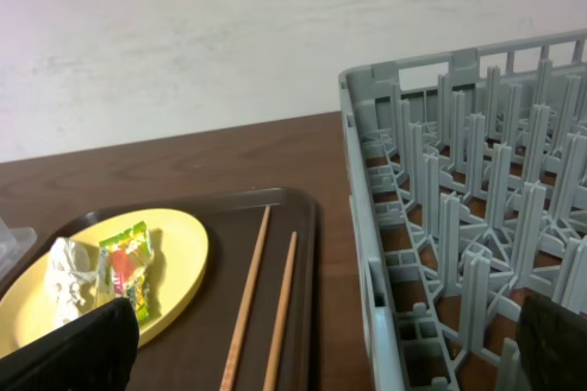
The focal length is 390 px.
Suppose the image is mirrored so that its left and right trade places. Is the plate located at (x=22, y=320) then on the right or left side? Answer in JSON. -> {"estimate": "right"}
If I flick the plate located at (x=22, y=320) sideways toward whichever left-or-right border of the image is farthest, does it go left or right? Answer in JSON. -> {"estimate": "right"}
